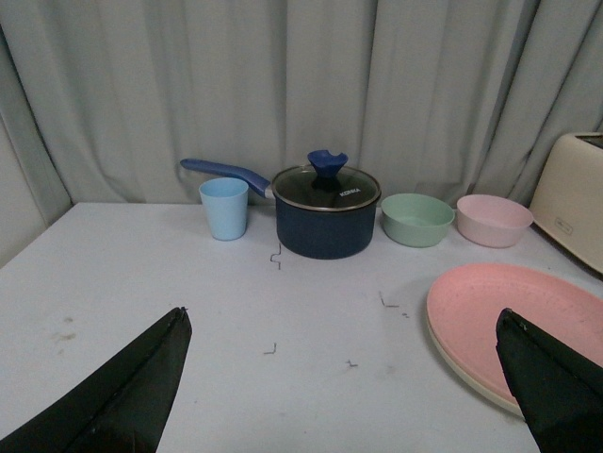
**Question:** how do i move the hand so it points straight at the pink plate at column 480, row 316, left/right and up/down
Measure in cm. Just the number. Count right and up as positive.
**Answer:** [21.1, -24.8]

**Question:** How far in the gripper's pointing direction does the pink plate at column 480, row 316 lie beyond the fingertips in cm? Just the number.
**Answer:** 26.5

